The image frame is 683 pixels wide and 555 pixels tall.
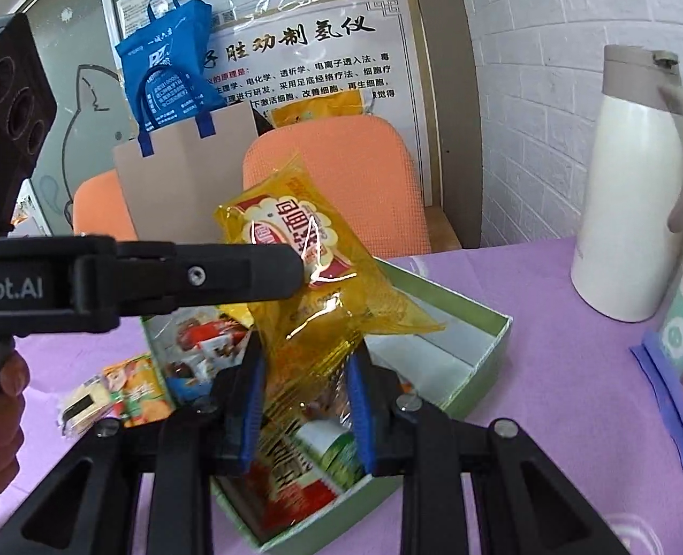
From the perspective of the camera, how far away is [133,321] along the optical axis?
1.261ft

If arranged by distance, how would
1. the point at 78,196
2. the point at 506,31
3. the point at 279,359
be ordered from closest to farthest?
the point at 279,359 < the point at 506,31 < the point at 78,196

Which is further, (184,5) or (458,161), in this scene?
(458,161)

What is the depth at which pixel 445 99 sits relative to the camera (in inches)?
31.83

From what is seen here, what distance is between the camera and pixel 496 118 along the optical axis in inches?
27.86

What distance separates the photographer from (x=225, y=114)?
66.2 cm

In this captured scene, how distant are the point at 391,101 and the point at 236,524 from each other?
3.183 feet

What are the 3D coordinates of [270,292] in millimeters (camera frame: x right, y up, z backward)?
(-21, -5, -96)

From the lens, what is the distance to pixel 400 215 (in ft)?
2.078

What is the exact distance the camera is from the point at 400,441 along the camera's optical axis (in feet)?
0.237

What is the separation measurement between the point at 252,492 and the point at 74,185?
4.945ft

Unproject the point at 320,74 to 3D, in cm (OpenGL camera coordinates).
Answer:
(-4.5, 56.4, -79.3)

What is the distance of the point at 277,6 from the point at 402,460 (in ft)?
3.298

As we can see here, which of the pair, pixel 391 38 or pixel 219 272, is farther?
pixel 391 38

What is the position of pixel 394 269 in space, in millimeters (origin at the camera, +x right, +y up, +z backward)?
(45, 7, -282)

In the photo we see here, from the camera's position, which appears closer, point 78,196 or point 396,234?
point 396,234

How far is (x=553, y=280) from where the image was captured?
323mm

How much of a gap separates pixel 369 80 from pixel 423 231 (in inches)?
19.25

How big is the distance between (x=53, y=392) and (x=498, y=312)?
483 millimetres

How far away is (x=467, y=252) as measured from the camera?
0.399m

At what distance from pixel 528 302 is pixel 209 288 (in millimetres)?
324

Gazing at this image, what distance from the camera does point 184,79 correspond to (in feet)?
2.184

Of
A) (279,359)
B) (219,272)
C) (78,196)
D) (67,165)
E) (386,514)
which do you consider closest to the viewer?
(219,272)
